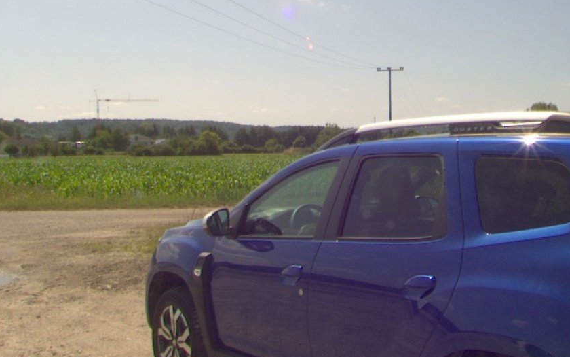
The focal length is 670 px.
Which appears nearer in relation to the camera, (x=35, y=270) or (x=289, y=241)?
(x=289, y=241)

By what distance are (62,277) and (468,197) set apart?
6891 millimetres

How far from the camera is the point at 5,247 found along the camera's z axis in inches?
445

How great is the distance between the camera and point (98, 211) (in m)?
16.8

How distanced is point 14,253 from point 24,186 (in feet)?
37.2

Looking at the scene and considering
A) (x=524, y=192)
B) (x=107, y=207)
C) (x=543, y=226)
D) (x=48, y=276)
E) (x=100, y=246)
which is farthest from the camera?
(x=107, y=207)

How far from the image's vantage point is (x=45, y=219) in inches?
604

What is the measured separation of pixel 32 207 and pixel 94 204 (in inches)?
58.1

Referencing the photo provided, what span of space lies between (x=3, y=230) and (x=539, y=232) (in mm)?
13063

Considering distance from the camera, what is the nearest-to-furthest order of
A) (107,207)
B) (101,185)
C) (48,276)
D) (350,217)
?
1. (350,217)
2. (48,276)
3. (107,207)
4. (101,185)

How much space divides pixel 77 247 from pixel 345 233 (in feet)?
28.4

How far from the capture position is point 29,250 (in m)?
10.9

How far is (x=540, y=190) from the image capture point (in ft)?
8.25

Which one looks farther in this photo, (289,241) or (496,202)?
(289,241)

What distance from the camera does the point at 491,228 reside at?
9.07 ft

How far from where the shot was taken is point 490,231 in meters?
2.69

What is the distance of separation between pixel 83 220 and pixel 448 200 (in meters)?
13.5

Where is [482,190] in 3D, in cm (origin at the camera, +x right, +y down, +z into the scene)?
(84, 5, 274)

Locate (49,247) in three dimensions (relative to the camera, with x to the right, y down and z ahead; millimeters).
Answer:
(-3756, 1054, 11203)

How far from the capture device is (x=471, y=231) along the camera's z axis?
265 cm

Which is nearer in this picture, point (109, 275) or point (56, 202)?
point (109, 275)

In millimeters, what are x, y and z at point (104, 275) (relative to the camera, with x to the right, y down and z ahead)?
(-2247, 1163, 8725)

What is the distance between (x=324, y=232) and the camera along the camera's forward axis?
3.33 m
